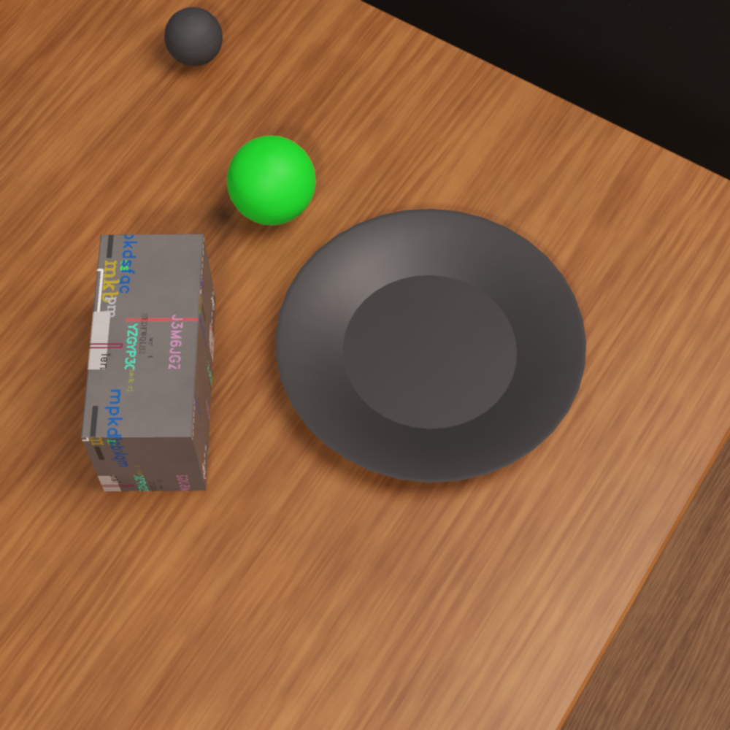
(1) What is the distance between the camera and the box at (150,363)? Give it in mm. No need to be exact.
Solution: 804 mm
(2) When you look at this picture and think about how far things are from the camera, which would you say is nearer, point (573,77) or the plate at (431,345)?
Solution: the plate at (431,345)
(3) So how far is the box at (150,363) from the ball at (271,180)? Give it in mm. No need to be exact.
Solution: 156 mm
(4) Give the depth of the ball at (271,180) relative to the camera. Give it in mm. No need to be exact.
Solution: 892 mm
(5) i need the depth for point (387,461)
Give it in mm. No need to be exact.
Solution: 843 mm
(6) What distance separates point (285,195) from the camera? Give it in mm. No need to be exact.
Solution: 896 mm
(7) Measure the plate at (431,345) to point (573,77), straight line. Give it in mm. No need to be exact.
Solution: 644 mm
